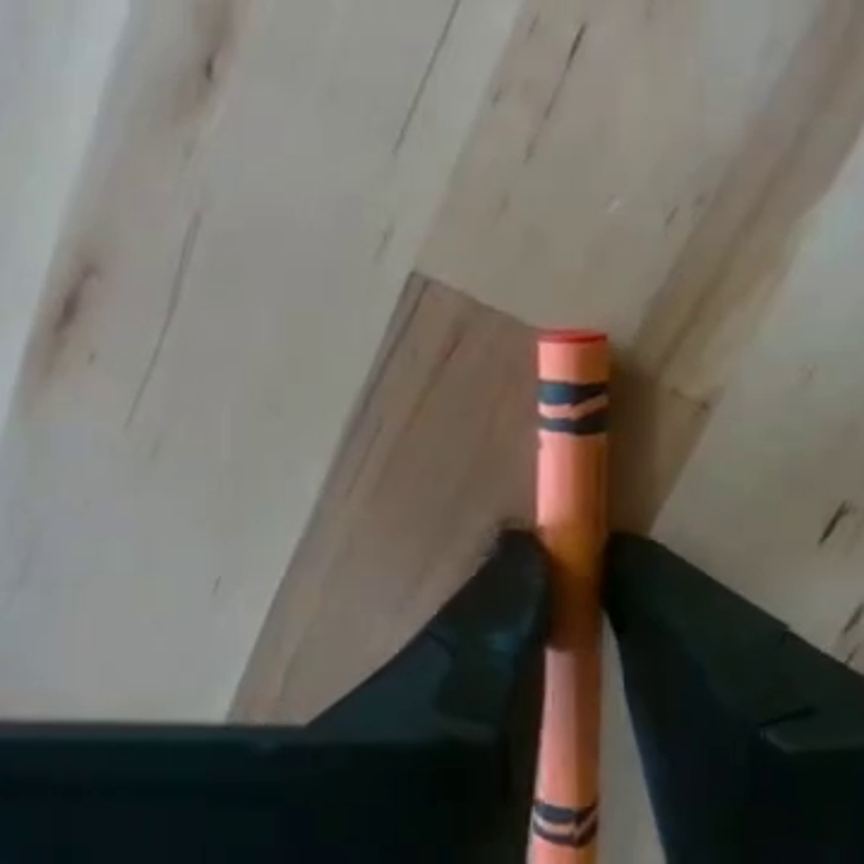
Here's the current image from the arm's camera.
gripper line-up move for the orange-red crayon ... Left: 4 mm and up: 37 mm
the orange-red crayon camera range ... 79 mm
